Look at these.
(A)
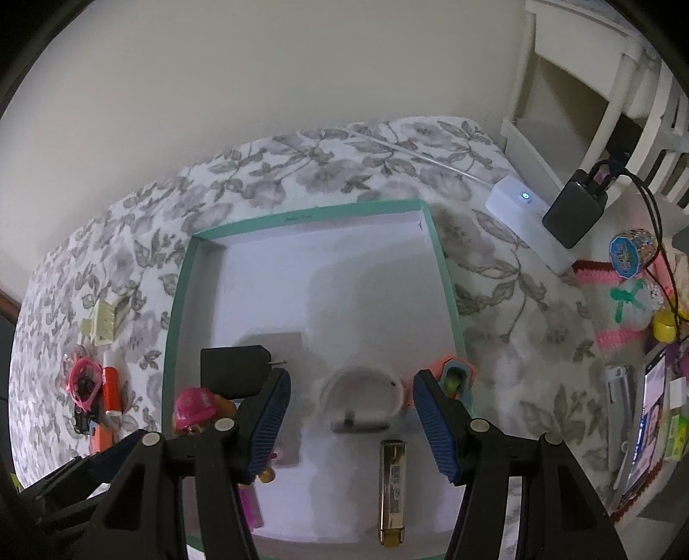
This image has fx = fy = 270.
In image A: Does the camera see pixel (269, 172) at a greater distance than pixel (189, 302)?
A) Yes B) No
A
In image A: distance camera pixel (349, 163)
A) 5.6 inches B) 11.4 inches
B
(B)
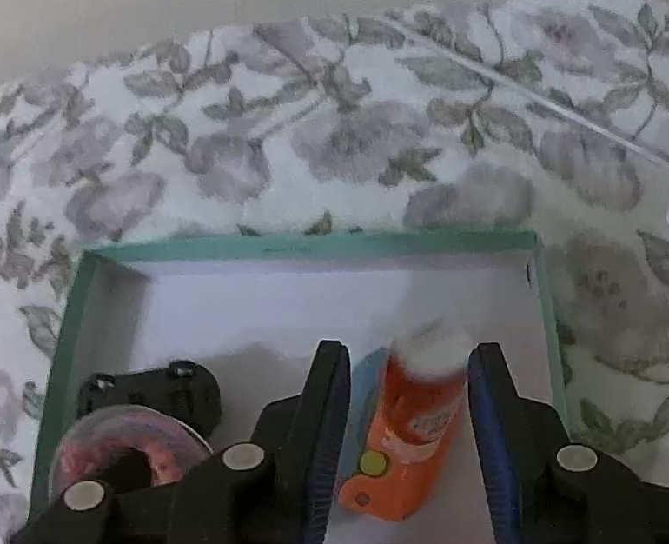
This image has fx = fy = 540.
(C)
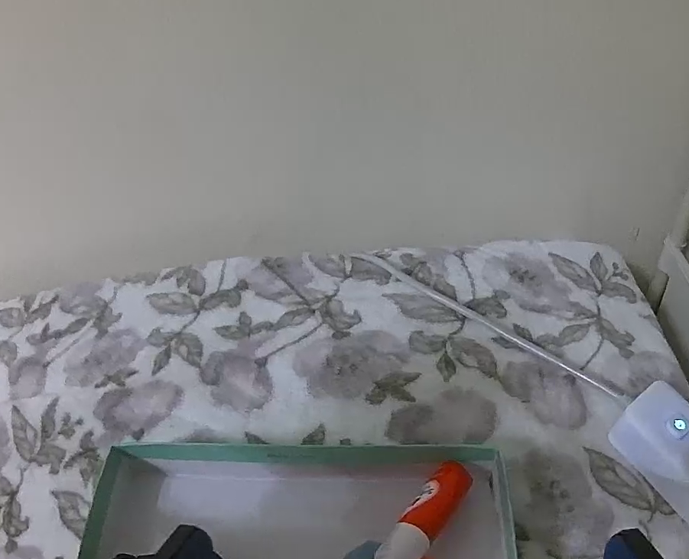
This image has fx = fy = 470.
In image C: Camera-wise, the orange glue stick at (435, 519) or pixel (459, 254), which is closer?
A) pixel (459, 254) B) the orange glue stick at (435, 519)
B
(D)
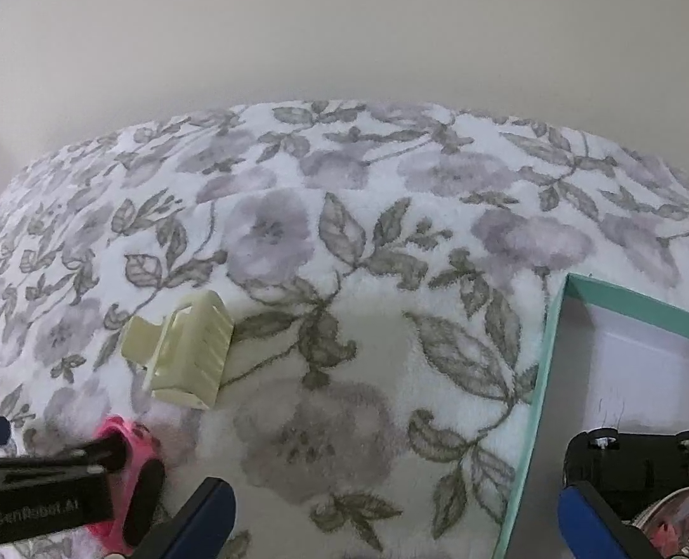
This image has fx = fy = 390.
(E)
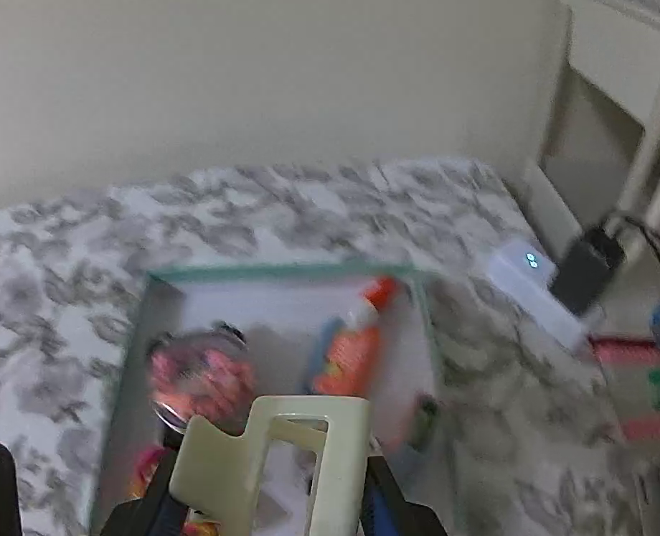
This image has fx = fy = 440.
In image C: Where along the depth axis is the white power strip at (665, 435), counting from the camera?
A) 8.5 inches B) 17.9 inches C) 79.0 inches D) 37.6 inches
A
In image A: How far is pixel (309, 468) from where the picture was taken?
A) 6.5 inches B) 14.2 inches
A
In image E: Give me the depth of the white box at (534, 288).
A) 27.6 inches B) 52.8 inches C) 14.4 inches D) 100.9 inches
C
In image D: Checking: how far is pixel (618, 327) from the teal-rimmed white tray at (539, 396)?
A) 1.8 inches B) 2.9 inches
B
